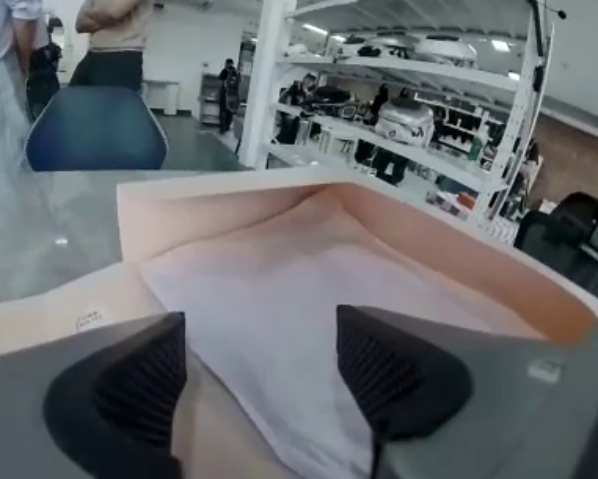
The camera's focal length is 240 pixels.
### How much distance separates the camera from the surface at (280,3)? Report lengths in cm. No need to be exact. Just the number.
152

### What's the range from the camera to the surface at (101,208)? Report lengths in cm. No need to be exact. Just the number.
18

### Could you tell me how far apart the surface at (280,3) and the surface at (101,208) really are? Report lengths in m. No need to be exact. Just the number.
2.47

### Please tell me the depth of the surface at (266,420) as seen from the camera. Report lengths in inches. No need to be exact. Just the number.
3

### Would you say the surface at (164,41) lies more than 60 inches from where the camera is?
Yes

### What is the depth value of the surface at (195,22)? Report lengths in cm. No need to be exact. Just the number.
319

